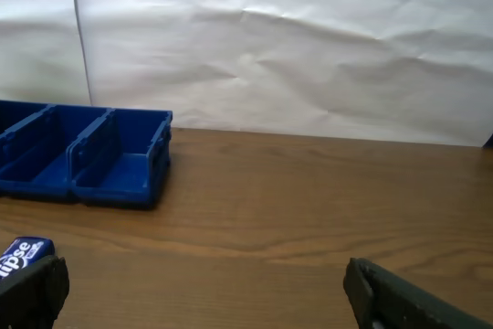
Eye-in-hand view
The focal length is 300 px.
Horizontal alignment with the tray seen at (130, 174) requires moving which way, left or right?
left

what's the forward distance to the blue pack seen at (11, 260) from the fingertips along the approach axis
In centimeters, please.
12.5

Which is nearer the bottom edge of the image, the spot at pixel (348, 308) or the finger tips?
the spot at pixel (348, 308)

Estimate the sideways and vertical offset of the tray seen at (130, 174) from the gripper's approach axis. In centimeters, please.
left 12.7, down 15.0

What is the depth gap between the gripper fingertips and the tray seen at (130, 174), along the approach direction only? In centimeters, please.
31.9

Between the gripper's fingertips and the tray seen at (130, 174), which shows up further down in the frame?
the gripper's fingertips

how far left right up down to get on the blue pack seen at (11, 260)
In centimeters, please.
left 18.7, down 13.3

